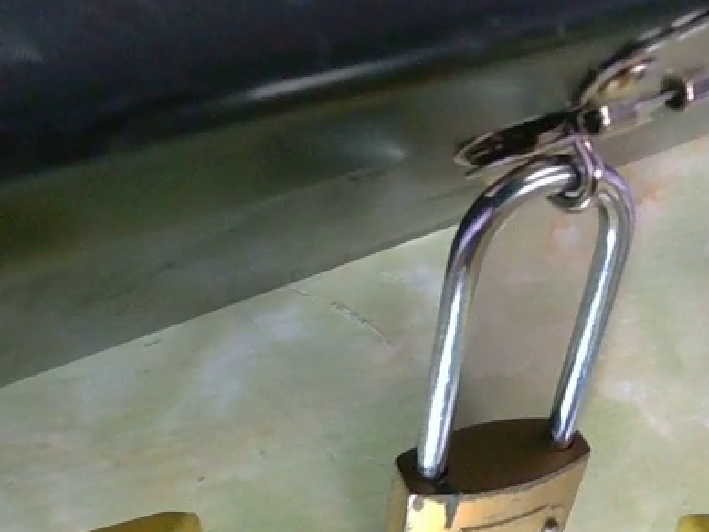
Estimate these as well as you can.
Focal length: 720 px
Let me know the depth of the spot at pixel (x=488, y=21). No need to be exact.
Estimated at 44 mm.
I need the depth offset of the small brass padlock near (x=485, y=510) relative to the spot at pixel (x=580, y=176), please. No need to be exact.
Around 24 mm, I think.
How far does the camera sit from the spot at pixel (x=704, y=276)? No need to be exact.
Estimated at 151 mm.
